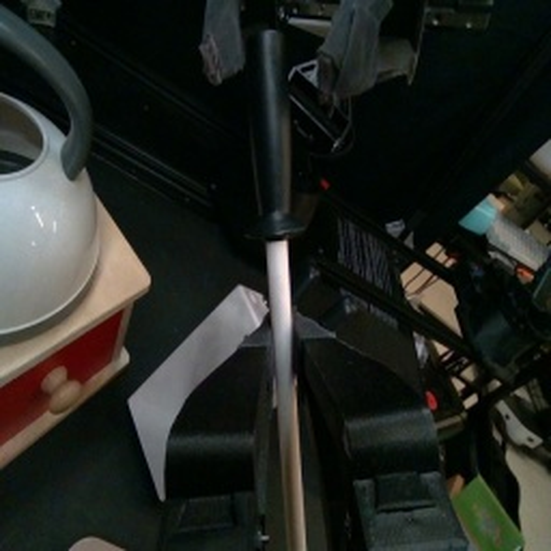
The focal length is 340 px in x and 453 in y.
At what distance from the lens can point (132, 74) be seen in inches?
21.49

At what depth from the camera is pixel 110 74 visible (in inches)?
21.14

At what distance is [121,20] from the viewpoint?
52.7cm

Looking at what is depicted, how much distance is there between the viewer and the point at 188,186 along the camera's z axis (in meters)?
0.52

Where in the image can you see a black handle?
[263,130]

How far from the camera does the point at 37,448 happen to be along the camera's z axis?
0.28 meters

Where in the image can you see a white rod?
[283, 323]

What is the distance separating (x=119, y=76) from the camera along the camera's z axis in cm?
54.2

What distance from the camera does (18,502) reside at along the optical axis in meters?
0.26

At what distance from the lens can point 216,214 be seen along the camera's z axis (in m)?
0.53
